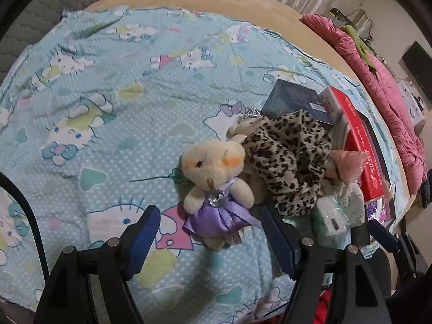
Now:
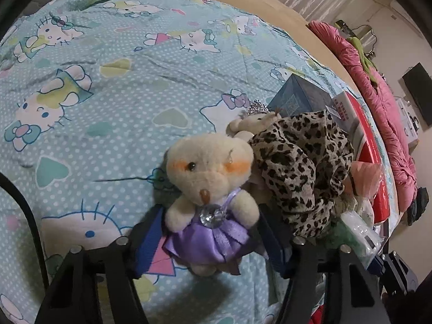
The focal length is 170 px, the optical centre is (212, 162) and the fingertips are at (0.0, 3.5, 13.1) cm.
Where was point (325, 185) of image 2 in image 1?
[307, 170]
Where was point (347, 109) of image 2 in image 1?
[332, 102]
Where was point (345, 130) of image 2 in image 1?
[330, 122]
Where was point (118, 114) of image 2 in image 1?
[140, 131]
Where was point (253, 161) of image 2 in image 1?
[245, 156]
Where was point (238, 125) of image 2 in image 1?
[235, 129]
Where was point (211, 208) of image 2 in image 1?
[216, 193]
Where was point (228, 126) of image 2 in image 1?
[228, 131]
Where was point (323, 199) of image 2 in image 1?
[306, 182]
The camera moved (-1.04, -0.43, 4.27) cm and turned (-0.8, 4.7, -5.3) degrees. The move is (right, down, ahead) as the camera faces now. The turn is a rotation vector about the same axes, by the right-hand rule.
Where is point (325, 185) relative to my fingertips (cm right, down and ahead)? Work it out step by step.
Same point in image 1: (307, 170)
Lens distortion: too large to triangulate
Depth ≈ 11.1 cm
Right of the camera ≈ 8.8 cm
Down from the camera ≈ 1.7 cm
Offset = (right, down, depth) - fingertips = (8.8, 1.7, 11.1) - (0.0, 3.5, 13.1) = (8.8, -1.8, -2.0) cm
Between the fingers? no
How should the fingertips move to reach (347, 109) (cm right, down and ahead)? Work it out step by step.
Same point in image 1: (332, 102)
Lens distortion: too large to triangulate
Depth ≈ 16.1 cm
Right of the camera ≈ 17.6 cm
Down from the camera ≈ -7.0 cm
Offset = (right, down, depth) - fingertips = (17.6, -7.0, 16.1) - (0.0, 3.5, 13.1) = (17.6, -10.5, 3.0) cm
Between the fingers? no
